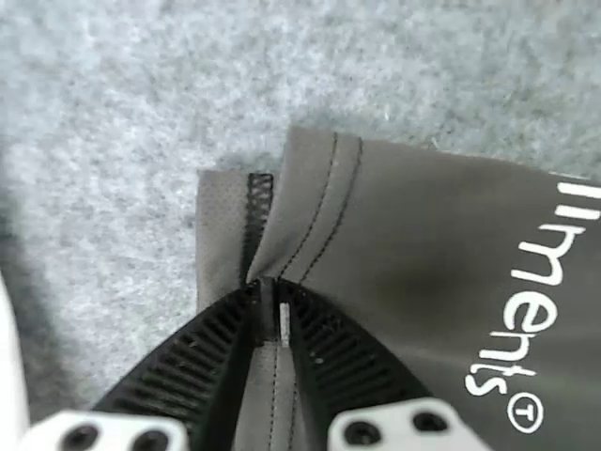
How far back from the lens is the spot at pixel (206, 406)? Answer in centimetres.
About 8.1 centimetres.

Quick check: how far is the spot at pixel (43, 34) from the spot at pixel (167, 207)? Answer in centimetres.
Straight line: 4.6 centimetres.

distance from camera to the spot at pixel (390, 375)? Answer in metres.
About 0.087 metres from the camera.

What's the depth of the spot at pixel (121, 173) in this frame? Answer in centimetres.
About 10.4 centimetres.

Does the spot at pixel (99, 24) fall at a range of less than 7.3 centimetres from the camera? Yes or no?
no

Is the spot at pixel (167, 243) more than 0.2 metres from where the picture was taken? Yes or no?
no

